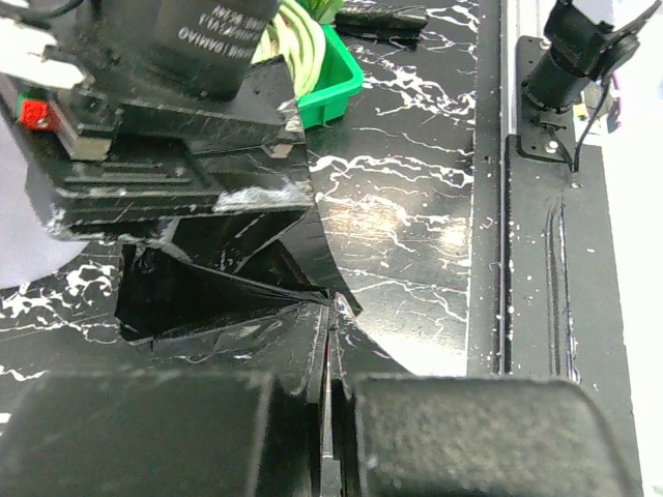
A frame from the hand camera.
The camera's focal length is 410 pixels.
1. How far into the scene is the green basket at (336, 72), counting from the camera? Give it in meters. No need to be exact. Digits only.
0.46
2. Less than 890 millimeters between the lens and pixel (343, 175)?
Yes.
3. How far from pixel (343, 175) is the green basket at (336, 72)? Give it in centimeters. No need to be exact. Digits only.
12
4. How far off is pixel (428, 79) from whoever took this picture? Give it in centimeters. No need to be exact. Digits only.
52
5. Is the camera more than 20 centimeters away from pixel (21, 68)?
No.
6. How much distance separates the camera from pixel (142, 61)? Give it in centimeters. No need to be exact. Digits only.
12
